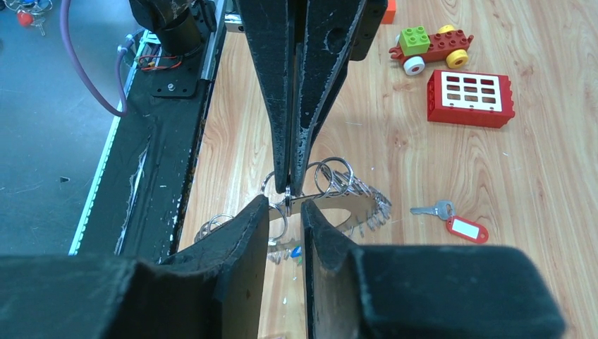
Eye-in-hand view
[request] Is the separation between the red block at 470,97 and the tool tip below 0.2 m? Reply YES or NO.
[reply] NO
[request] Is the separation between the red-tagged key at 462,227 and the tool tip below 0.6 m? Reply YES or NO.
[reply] YES
